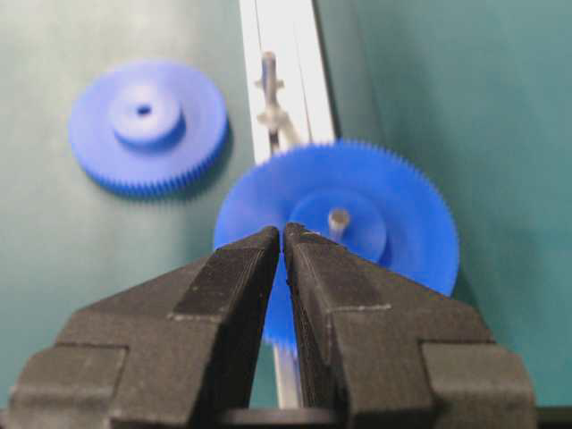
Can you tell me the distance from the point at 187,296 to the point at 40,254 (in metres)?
0.356

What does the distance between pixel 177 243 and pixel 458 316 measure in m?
0.348

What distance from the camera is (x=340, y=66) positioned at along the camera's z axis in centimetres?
48.7

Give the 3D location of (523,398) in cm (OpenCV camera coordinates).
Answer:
(2.8, 2.0, 6.8)

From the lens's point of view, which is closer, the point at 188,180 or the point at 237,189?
the point at 237,189

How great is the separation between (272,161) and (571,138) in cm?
24.5

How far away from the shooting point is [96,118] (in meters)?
0.447

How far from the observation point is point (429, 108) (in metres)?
0.467

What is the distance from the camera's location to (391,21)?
1.667ft

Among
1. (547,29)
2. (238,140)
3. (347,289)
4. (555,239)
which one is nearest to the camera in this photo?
(347,289)

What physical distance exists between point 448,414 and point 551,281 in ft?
1.226

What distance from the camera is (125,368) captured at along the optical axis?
7.2 cm

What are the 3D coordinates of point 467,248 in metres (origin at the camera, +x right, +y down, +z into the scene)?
(0.131, 0.018, 0.412)

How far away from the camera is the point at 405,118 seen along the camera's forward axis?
46.3cm

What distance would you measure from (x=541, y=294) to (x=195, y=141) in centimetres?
26.9

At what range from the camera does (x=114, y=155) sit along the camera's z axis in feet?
1.410

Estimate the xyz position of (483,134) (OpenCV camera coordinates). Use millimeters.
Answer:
(158, -70, 456)

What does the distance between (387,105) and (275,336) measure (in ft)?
0.745

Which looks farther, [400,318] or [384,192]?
[384,192]

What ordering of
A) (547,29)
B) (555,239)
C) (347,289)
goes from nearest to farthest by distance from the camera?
(347,289) < (555,239) < (547,29)

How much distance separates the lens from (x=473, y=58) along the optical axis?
0.489 meters

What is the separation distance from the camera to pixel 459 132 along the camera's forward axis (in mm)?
457
